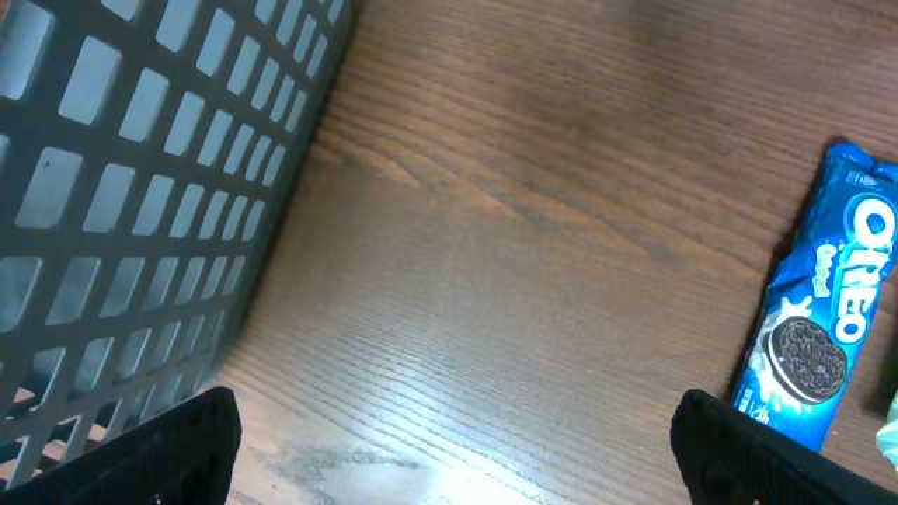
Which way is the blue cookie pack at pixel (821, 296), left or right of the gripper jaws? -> Right
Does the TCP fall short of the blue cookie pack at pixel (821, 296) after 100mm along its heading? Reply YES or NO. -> YES
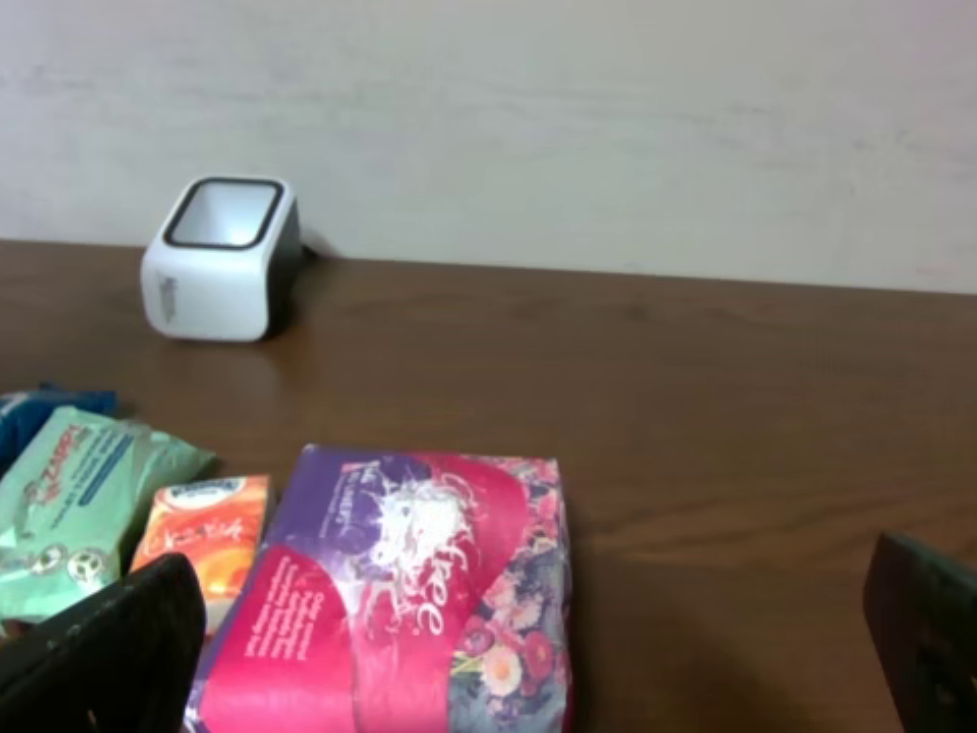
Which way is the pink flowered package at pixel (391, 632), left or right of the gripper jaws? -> Left
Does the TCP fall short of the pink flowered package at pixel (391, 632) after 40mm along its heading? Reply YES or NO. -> YES
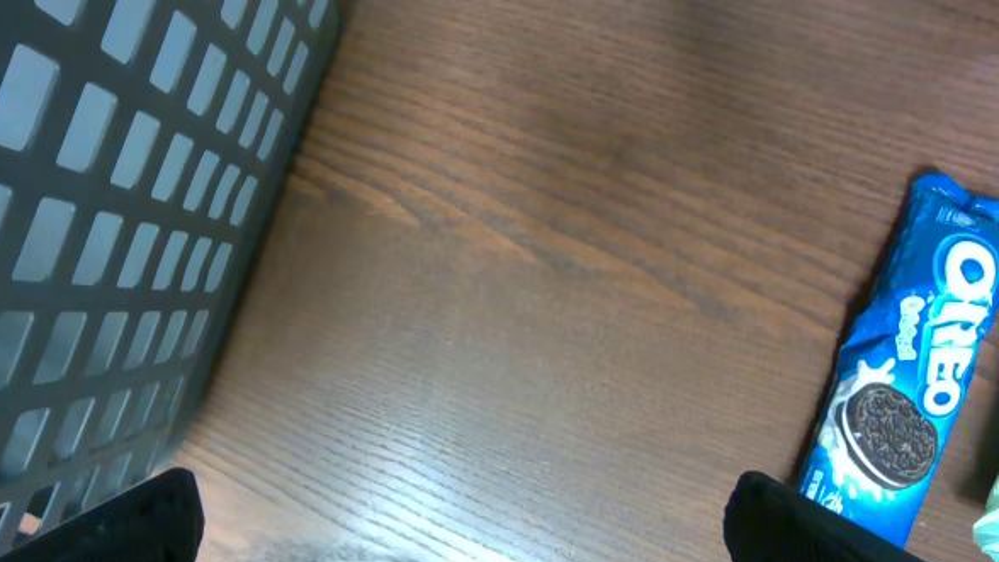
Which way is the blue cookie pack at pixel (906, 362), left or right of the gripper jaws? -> Right
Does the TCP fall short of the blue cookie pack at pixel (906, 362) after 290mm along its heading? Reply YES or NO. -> NO
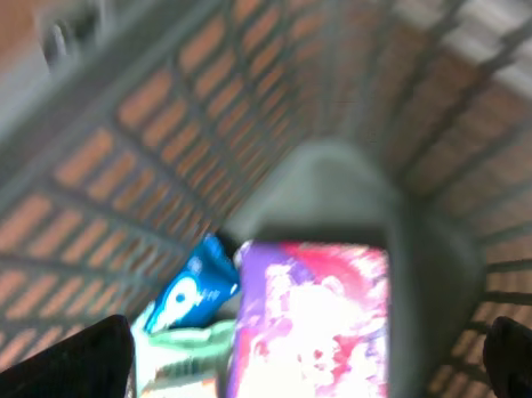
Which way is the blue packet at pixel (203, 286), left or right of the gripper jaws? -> Left
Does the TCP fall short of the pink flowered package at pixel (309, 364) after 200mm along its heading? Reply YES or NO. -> NO
